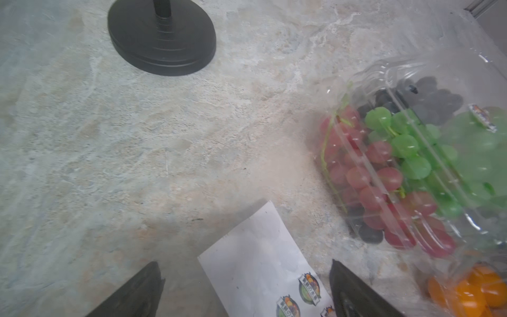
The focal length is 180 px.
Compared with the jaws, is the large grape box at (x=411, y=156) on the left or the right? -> Right
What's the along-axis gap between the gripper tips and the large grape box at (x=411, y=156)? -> 6.8 centimeters
